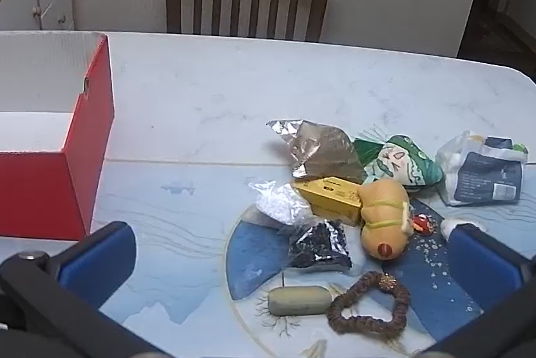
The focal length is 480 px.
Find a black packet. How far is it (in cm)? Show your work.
Location: (319, 243)
Opposite edges: (288, 245), (346, 245)
Size in the image = 346 − 288 = 58 px
Actual size ≈ 5.3 cm
Depth = focal length × actual size / size in the image = 480 × 5.3 / 58 = 43.9 cm
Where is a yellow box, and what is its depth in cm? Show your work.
Location: (329, 196)
Opposite edges: (294, 189), (362, 206)
Size in the image = √((362 − 294)² + (206 − 189)²) = 70 px
Actual size ≈ 6.8 cm
Depth = focal length × actual size / size in the image = 480 × 6.8 / 70 = 46.6 cm
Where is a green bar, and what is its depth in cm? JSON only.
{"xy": [299, 299], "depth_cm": 36.9}
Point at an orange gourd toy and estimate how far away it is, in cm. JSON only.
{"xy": [386, 217], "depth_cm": 42.3}
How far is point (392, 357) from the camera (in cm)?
35.1
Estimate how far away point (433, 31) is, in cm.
157.1
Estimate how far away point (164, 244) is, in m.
0.42
